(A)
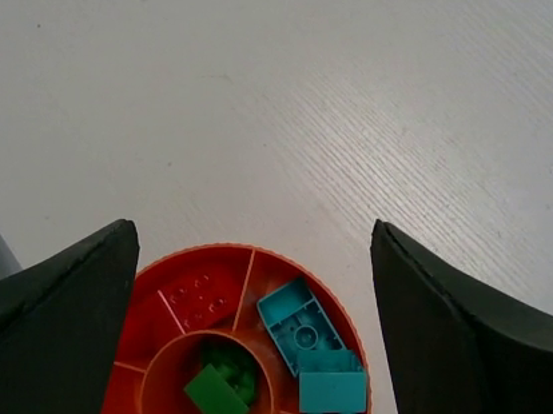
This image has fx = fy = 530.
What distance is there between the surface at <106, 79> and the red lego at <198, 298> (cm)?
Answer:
About 21.1 cm
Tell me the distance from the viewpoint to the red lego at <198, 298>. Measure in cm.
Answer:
About 29.5 cm
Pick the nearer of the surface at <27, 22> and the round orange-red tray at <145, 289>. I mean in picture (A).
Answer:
The round orange-red tray at <145, 289>
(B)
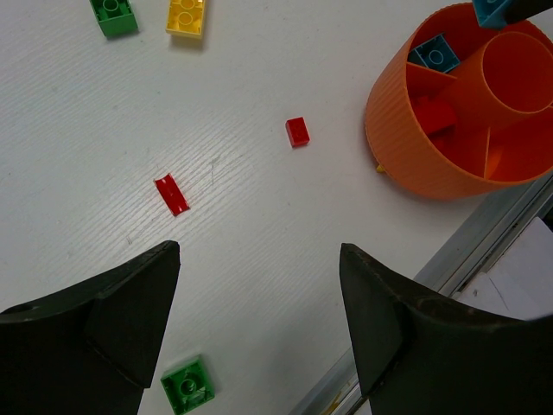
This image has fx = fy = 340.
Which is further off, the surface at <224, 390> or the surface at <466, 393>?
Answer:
The surface at <224, 390>
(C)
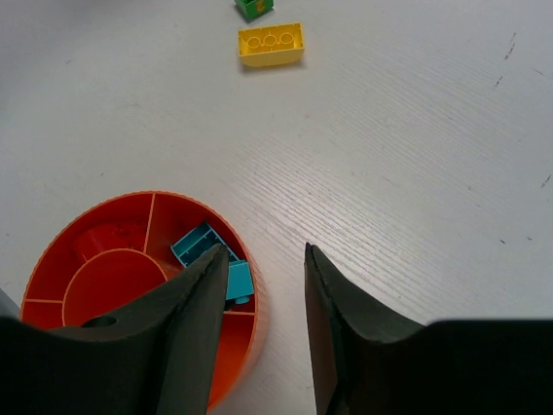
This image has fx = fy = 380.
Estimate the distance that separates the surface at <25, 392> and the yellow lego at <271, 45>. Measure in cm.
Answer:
About 37.3 cm
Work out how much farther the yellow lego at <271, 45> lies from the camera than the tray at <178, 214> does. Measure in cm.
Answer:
About 9.8 cm
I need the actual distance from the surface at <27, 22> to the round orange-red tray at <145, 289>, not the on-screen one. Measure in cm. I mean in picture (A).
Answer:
About 28.0 cm
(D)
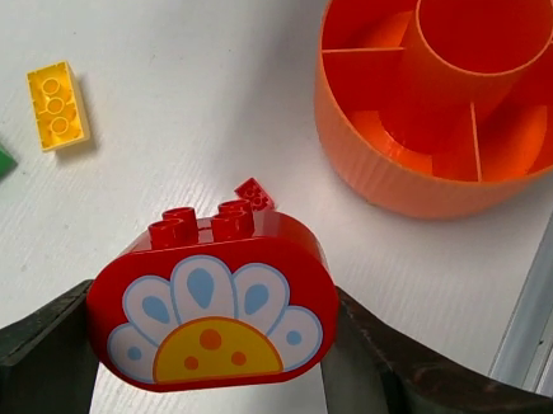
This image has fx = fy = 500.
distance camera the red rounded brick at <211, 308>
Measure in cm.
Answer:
About 11.9 cm
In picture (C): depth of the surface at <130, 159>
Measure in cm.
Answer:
About 36.8 cm
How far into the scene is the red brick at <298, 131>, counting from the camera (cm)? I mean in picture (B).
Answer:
About 31.9 cm
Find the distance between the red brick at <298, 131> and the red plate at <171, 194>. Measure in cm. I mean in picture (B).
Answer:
About 13.0 cm
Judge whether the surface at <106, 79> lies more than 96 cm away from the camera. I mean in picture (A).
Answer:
No
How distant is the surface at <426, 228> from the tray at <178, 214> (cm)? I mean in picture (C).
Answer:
About 20.3 cm
